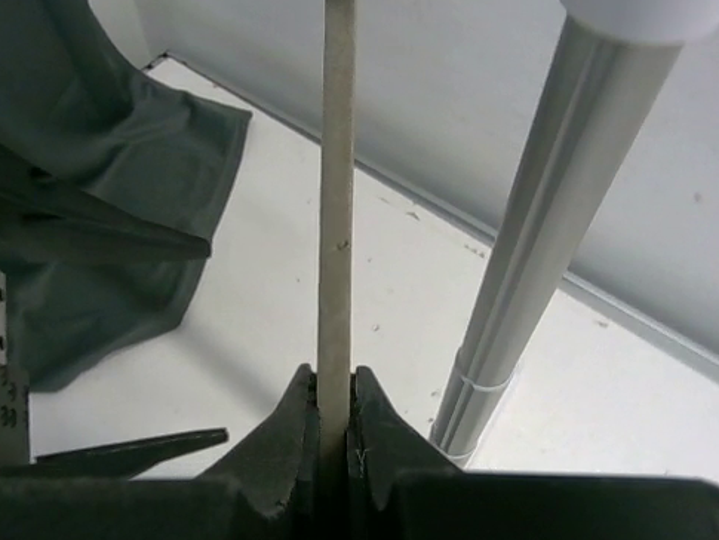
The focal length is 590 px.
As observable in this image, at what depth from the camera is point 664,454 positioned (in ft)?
1.78

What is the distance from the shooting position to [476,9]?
1.765ft

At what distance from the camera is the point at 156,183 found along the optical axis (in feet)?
2.21

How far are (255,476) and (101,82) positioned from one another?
0.66 metres

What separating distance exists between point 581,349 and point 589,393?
1.87 inches

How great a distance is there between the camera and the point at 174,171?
2.244ft

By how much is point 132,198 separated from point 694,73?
1.838 feet

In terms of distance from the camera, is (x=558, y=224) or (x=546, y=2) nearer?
(x=558, y=224)

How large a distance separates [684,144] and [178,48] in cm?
67.8

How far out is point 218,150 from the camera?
700mm

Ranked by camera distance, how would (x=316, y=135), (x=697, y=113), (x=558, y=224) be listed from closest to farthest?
1. (x=558, y=224)
2. (x=697, y=113)
3. (x=316, y=135)

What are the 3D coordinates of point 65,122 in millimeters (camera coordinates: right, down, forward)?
(-313, -157, 610)

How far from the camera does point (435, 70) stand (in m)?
0.61

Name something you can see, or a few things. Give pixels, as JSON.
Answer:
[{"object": "hanger", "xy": [335, 150]}]

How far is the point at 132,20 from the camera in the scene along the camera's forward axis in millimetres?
843

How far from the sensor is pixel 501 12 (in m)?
0.52

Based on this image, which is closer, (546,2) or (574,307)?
(546,2)

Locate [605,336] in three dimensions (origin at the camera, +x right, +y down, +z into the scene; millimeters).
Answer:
(253, 68, 605)
